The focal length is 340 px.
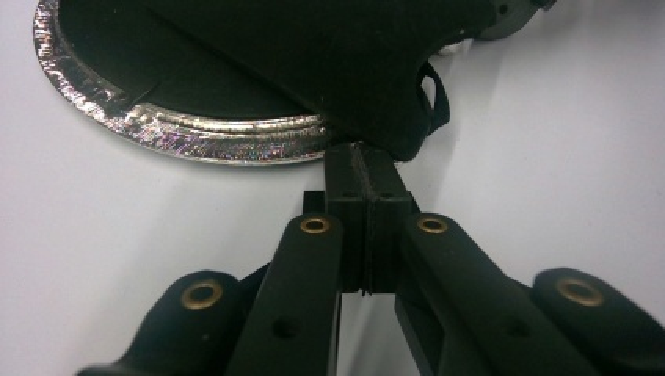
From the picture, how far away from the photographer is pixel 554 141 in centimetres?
11.9

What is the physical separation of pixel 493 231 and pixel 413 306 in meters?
0.05

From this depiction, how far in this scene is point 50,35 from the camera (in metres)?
0.14

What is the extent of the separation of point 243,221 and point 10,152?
0.315 ft

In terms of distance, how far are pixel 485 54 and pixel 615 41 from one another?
0.173 ft

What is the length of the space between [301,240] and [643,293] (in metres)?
0.10

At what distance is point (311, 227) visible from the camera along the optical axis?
0.250 feet

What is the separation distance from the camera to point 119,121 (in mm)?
122

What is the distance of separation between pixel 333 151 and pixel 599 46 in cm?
12.3

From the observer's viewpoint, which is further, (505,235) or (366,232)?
(505,235)

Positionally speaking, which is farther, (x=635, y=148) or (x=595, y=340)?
(x=635, y=148)

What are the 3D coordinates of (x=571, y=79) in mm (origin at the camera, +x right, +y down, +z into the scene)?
(92, -42, 130)

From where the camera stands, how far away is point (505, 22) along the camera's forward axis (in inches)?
5.09

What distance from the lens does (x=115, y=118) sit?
122mm

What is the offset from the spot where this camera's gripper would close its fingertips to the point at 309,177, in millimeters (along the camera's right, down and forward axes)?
(-12, 1, 8)

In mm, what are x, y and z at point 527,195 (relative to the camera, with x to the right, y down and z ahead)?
(64, 2, 111)

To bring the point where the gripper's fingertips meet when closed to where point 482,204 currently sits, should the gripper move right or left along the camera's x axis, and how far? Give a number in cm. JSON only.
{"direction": "right", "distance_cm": 4.4}

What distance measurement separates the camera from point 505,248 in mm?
104

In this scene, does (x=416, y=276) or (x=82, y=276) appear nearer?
(x=416, y=276)

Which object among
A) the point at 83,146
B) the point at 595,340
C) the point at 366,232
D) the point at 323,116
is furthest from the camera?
the point at 83,146

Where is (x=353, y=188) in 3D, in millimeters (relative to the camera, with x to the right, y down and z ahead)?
(5, 0, 82)

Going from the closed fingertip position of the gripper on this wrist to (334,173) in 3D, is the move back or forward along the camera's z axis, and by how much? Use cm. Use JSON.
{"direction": "back", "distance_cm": 2.0}

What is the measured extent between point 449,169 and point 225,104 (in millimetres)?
80

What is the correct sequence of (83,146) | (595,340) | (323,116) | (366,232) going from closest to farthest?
(595,340)
(366,232)
(323,116)
(83,146)

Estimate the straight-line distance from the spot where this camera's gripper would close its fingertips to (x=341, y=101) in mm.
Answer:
23

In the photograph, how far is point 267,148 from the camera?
4.48 inches

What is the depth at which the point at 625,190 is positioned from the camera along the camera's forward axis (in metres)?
0.11
